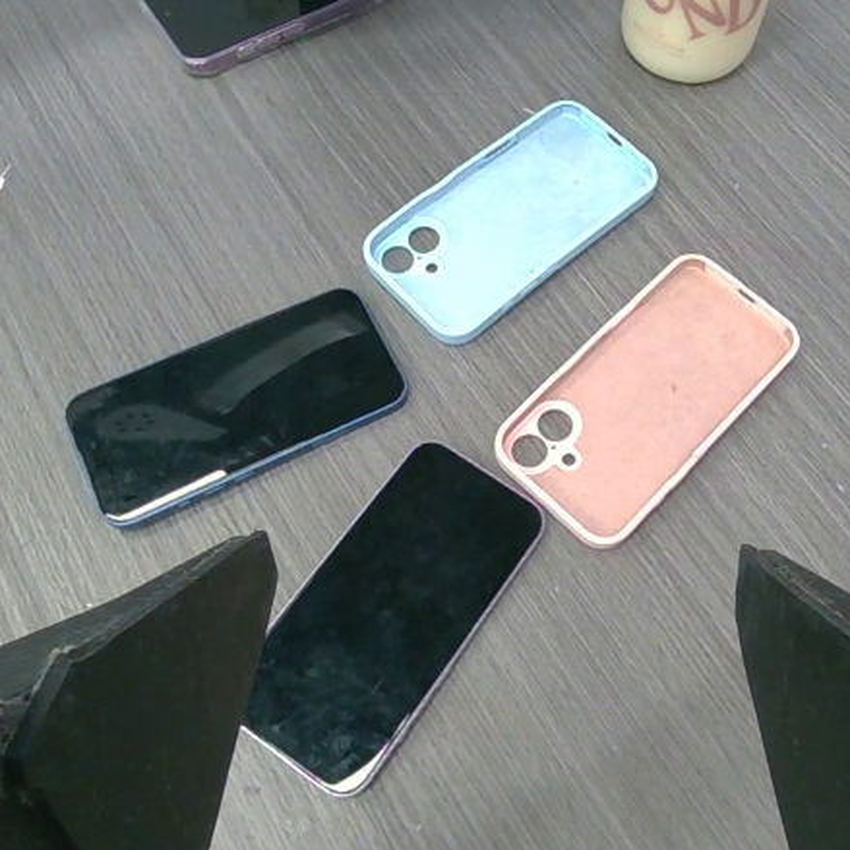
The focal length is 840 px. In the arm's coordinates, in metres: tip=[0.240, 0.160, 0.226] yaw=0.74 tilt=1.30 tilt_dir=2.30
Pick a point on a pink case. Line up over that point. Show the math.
Pink case: pixel (657, 386)
Spot straight below the gripper: (484, 716)
Error right in the image ≈ 0.079 m
Error up in the image ≈ 0.152 m
Image right, in the arm's axes = (cos(yaw), sin(yaw)) = (cos(0.74), sin(0.74)) = (0.738, 0.674)
Image up, in the arm's axes = (-sin(yaw), cos(yaw)) = (-0.674, 0.738)
Move = error right × image right + error up × image up = 0.079 × (0.738, 0.674) + 0.152 × (-0.674, 0.738) = (-0.044, 0.165) m
Goal = tip + move = (0.240, 0.160) + (-0.044, 0.165) = (0.196, 0.325) m
Distance to move = √((-0.044)² + 0.165²) = 0.171 m
Already lined up (within 0.02 m)? 0.171 ≥ 0.02, so no
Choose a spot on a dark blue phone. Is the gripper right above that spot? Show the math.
Dark blue phone: pixel (182, 426)
Spot straight below the gripper: (484, 716)
Error right in the image ≈ -0.141 m
Error up in the image ≈ 0.125 m
Image right, in the arm's axes = (cos(yaw), sin(yaw)) = (cos(0.74), sin(0.74)) = (0.738, 0.674)
Image up, in the arm's axes = (-sin(yaw), cos(yaw)) = (-0.674, 0.738)
Move = error right × image right + error up × image up = -0.141 × (0.738, 0.674) + 0.125 × (-0.674, 0.738) = (-0.188, -0.003) m
Goal = tip + move = (0.240, 0.160) + (-0.188, -0.003) = (0.052, 0.157) m
Distance to move = √((-0.188)² + (-0.003)²) = 0.188 m
Lined up (within 0.02 m)? 0.188 ≥ 0.02, so no
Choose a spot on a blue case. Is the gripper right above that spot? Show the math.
Blue case: pixel (543, 192)
Spot straight below the gripper: (484, 716)
Error right in the image ≈ 0.025 m
Error up in the image ≈ 0.264 m
Image right, in the arm's axes = (cos(yaw), sin(yaw)) = (cos(0.74), sin(0.74)) = (0.738, 0.674)
Image up, in the arm's axes = (-sin(yaw), cos(yaw)) = (-0.674, 0.738)
Move = error right × image right + error up × image up = 0.025 × (0.738, 0.674) + 0.264 × (-0.674, 0.738) = (-0.159, 0.212) m
Goal = tip + move = (0.240, 0.160) + (-0.159, 0.212) = (0.081, 0.372) m
Distance to move = √((-0.159)² + 0.212²) = 0.265 m
Lined up (within 0.02 m)? 0.265 ≥ 0.02, so no
